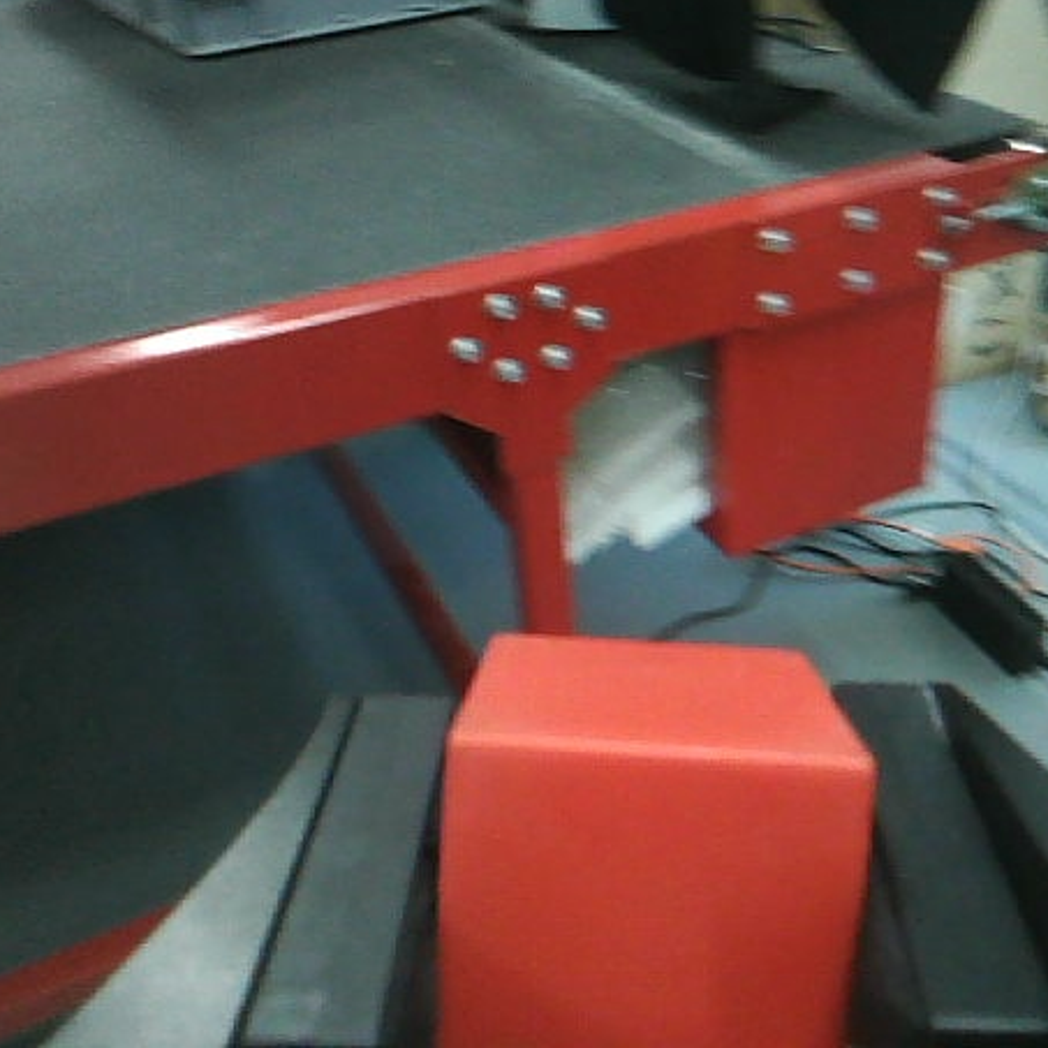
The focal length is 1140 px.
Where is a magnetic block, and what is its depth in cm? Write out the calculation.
Location: (653, 843)
Opposite edges: (439, 838), (869, 860)
Apparent size = √((869 − 439)² + (860 − 838)²) = 431 px
Actual size ≈ 3.5 cm
Depth = focal length × actual size / apparent size = 1140 × 3.5 / 431 = 9.3 cm
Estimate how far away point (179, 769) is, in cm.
145.4
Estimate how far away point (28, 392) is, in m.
0.61
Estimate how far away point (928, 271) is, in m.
0.97
